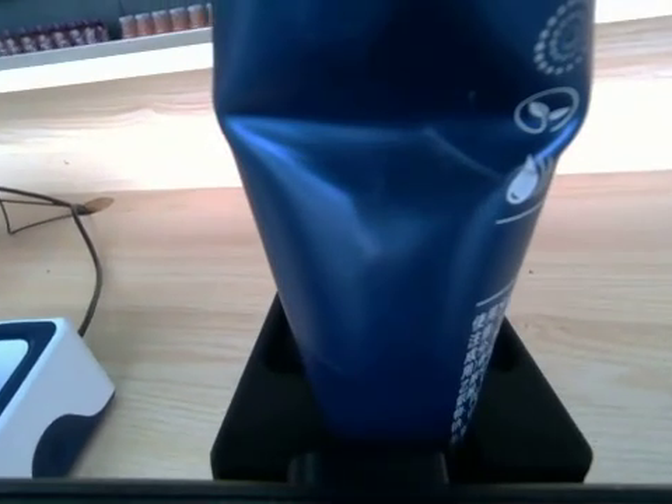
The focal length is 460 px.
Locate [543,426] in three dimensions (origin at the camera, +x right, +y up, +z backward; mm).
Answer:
(32, -27, -69)

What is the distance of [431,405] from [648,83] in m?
0.448

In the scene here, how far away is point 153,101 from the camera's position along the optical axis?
1.696 feet

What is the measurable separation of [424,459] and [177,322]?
330mm

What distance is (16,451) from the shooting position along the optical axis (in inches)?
8.77

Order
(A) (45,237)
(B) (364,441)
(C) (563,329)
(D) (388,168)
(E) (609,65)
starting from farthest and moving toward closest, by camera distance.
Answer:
(A) (45,237) > (E) (609,65) > (C) (563,329) > (B) (364,441) > (D) (388,168)

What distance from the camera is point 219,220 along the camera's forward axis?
1.647 feet

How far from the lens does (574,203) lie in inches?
16.34

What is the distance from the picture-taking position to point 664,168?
0.432 metres

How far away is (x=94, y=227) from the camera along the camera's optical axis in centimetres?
53.0

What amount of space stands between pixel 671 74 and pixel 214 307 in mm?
430

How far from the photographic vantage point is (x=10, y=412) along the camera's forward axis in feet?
0.734

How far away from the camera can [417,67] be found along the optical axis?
44 mm

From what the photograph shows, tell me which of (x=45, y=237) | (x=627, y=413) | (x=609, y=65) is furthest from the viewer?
(x=45, y=237)

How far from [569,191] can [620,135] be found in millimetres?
68

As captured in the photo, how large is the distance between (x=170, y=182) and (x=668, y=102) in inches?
21.13

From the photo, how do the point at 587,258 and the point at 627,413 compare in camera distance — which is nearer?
the point at 627,413

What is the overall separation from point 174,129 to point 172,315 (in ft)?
0.846

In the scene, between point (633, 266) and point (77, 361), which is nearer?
point (77, 361)

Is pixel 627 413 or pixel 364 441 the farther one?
pixel 627 413

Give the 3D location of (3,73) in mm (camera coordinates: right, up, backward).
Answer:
(-298, 160, -410)

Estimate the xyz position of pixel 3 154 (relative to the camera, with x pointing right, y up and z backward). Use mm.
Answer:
(-443, 130, -610)

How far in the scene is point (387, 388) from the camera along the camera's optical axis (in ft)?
0.203
